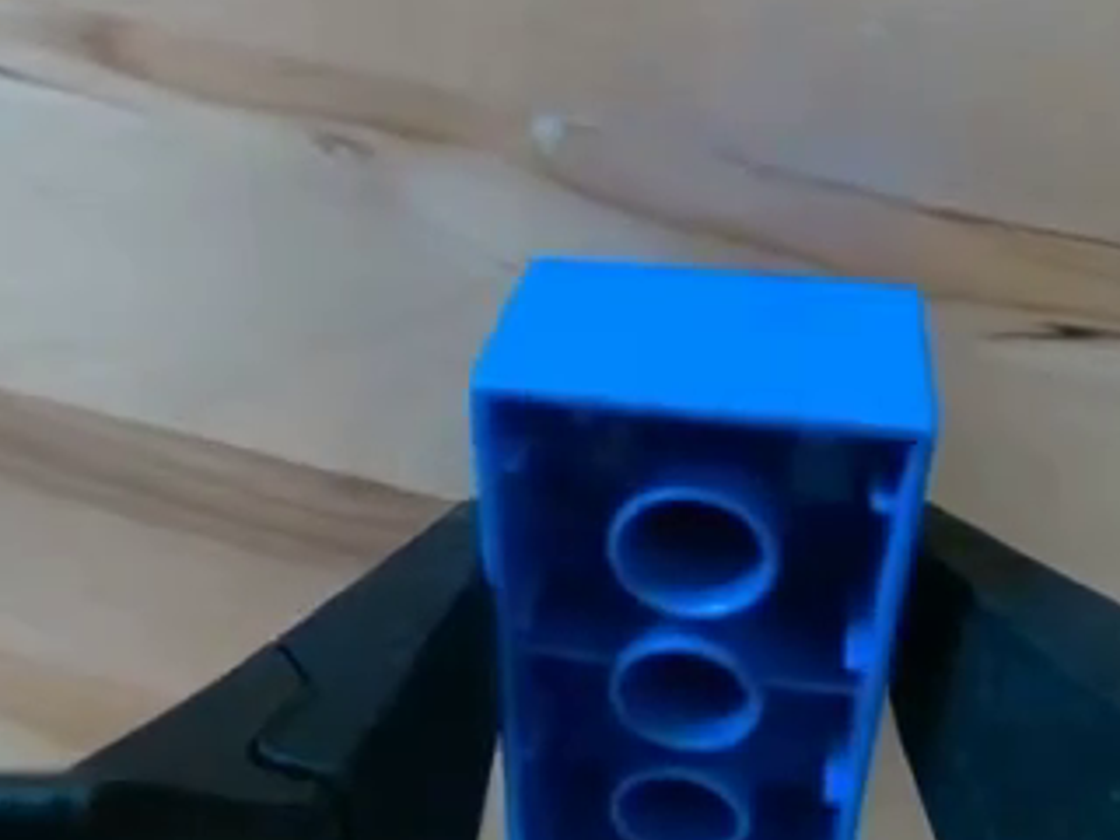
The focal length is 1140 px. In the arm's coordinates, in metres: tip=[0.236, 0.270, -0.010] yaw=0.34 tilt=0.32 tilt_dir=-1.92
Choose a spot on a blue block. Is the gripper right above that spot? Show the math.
Blue block: pixel (694, 603)
Where the gripper would land: (711, 539)
Offset right in the picture ≈ 0.001 m
Offset up in the picture ≈ 0.014 m (measured in the arm's xy plane; from this camera angle, the point appears below the landing spot)
Picture right, in the arm's axes = (cos(yaw), sin(yaw)) = (cos(0.34), sin(0.34)) = (0.943, 0.333)
Picture up, in the arm's axes = (-sin(yaw), cos(yaw)) = (-0.333, 0.943)
Move = offset right * picture right + offset up * picture up = 0.001 * (0.943, 0.333) + 0.014 * (-0.333, 0.943) = (-0.004, 0.014) m
New position = tip + move = (0.236, 0.270) + (-0.004, 0.014) = (0.232, 0.284) m
Length of the move = sqrt((-0.004)^2 + 0.014^2) = 0.015 m
Lined up (within 0.02 m)? 0.015 < 0.02, so yes
